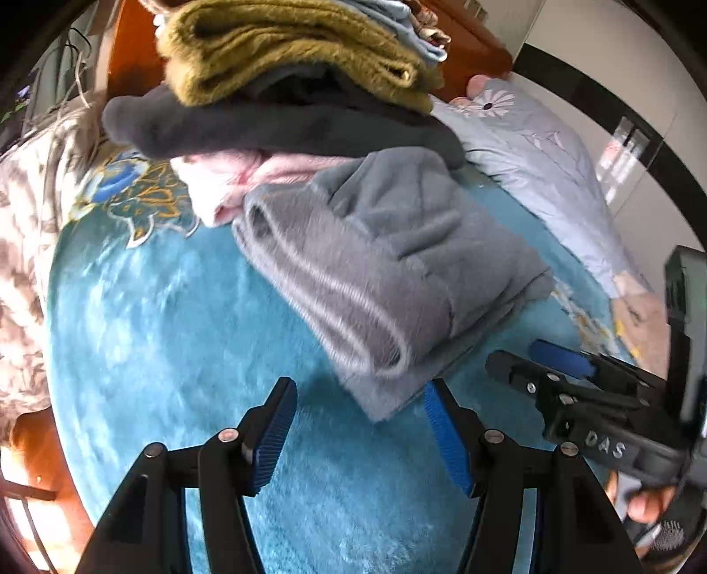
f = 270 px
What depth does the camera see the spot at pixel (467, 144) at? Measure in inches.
Its depth is about 21.4 in.
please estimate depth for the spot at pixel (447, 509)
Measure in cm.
Close to 11.0 cm.
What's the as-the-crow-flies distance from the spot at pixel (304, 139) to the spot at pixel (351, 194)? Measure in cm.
Best guess: 6.6 cm.
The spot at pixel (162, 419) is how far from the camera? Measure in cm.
Maybe 9.8 cm.
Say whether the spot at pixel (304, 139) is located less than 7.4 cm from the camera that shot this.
No
